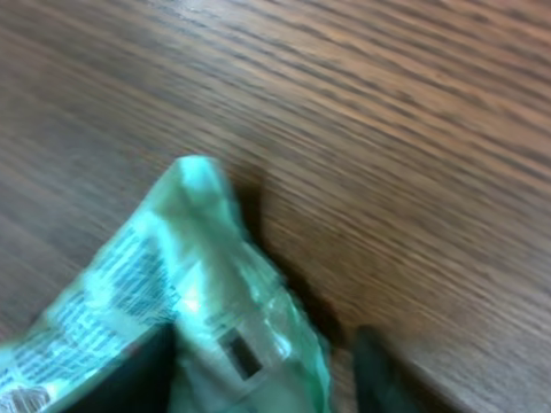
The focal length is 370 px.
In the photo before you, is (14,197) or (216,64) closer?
(216,64)

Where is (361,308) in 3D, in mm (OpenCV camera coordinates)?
(22, 26, 98)

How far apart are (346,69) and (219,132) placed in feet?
0.117

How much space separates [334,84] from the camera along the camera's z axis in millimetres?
87

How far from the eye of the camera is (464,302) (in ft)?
0.292

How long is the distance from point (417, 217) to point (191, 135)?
0.062 m

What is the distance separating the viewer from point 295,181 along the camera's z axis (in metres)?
0.095

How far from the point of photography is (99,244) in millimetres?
121

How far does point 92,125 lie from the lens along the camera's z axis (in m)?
0.111

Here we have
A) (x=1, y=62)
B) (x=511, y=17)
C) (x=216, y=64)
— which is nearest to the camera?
(x=511, y=17)

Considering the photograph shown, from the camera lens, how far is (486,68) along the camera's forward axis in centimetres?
7.7

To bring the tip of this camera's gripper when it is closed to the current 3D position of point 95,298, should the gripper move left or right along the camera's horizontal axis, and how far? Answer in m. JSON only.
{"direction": "left", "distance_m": 0.042}

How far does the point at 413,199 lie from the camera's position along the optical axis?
0.087 m

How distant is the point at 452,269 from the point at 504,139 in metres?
0.031

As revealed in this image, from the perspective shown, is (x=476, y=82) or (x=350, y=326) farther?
(x=350, y=326)

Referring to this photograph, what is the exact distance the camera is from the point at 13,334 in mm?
147

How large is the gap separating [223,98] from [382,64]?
0.040 m

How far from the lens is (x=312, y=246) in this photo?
0.321 ft

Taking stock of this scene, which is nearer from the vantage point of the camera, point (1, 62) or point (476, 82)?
point (476, 82)

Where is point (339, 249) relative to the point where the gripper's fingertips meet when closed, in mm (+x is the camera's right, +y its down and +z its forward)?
(19, -24, 1)

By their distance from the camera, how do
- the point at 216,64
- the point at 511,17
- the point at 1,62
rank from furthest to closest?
the point at 1,62 > the point at 216,64 > the point at 511,17

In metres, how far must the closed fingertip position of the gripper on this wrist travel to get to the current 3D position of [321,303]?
0.019

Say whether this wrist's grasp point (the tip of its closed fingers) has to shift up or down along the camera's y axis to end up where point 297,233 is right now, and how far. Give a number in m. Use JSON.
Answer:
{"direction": "up", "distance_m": 0.028}

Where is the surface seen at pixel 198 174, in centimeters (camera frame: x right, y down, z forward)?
(-2.0, -0.8, 9.5)

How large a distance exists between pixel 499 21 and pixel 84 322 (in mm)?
116

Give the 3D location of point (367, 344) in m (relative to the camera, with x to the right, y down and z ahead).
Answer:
(0.020, 0.030, 0.080)
